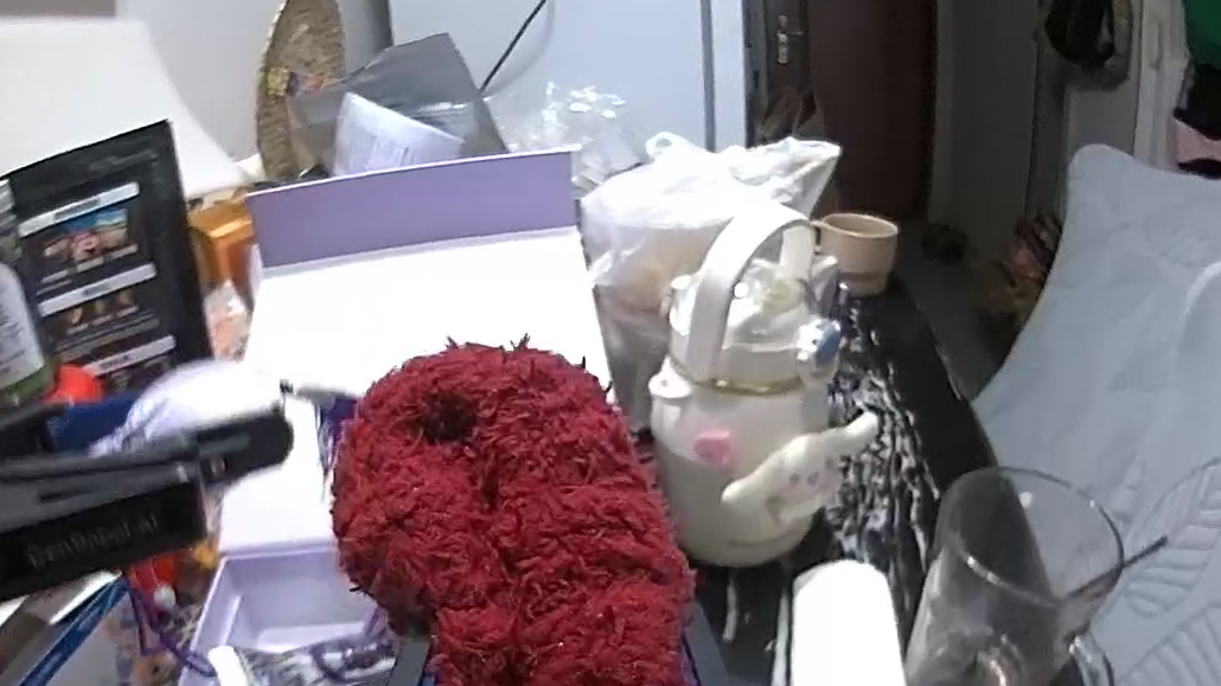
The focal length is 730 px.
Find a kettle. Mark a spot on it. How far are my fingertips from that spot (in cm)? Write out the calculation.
Where the fingertips would meet: at (566, 629), depth ≈ 12.9 cm
Kettle: at (749, 450), depth ≈ 34.7 cm
Forward = object depth − fingertip depth = 34.7 − 12.9 = 21.8 cm
Right of the fingertips ≈ 9.1 cm
Down from the fingertips ≈ -2.6 cm
Total distance = √(forward² + right² + down²) = √(21.8² + 9.1² + (-2.6)²) = 23.8 cm
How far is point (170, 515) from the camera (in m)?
0.15
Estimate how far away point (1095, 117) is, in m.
1.56
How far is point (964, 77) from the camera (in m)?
2.81
